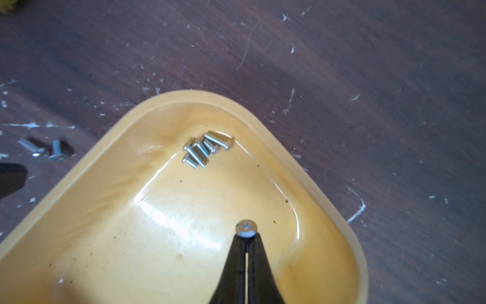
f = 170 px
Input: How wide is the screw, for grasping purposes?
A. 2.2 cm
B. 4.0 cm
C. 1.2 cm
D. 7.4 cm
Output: C.
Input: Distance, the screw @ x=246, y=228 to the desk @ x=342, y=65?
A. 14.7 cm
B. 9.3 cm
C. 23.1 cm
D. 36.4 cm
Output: A.
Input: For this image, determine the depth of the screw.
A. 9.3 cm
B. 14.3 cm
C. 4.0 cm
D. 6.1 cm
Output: A.
